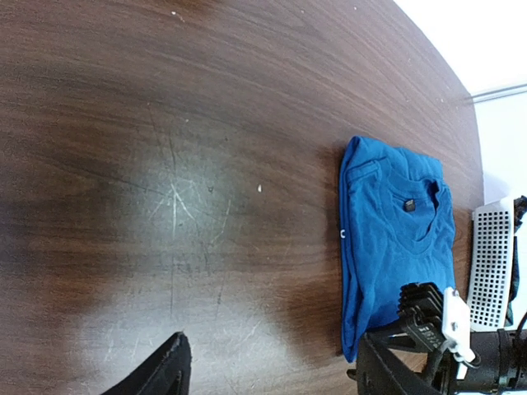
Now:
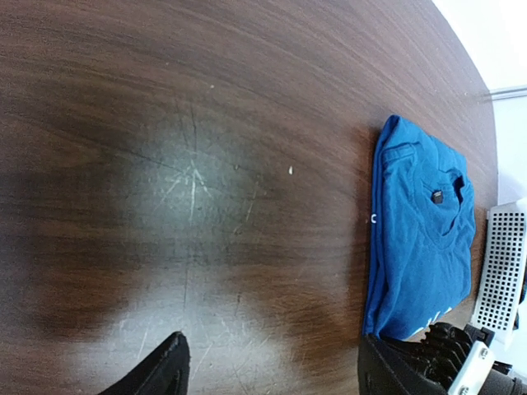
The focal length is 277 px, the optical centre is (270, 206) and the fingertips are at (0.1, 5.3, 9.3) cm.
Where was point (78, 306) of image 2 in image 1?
[81, 309]
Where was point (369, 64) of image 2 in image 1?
[335, 84]
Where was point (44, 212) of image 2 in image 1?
[52, 232]
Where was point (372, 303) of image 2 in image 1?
[348, 309]
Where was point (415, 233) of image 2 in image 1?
[386, 243]
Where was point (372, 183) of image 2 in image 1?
[339, 199]
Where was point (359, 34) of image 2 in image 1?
[324, 56]
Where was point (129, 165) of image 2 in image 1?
[120, 191]
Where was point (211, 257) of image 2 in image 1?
[192, 265]
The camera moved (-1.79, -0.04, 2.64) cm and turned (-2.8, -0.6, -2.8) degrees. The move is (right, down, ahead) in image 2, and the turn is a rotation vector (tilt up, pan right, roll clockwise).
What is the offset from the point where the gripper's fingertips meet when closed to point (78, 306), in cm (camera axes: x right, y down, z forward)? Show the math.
Same point in image 1: (81, 309)
Lens distortion: too large to triangulate
Estimated depth ≈ 10.8 cm
Right of the camera ≈ -9.4 cm
Down from the camera ≈ 4.9 cm
Offset = (right, down, depth) − fingertips = (-9.4, 4.9, 10.8) − (0.1, 5.3, 9.3) = (-9.5, -0.4, 1.5) cm
Would closing now pinch that exact spot? no
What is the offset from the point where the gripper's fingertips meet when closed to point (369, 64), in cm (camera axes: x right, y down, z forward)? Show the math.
Same point in image 1: (335, 84)
Lens distortion: too large to triangulate
Estimated depth ≈ 22.8 cm
Right of the camera ≈ 9.4 cm
Down from the camera ≈ -13.4 cm
Offset = (right, down, depth) − fingertips = (9.4, -13.4, 22.8) − (0.1, 5.3, 9.3) = (9.3, -18.7, 13.5) cm
Would closing now pinch that exact spot? no
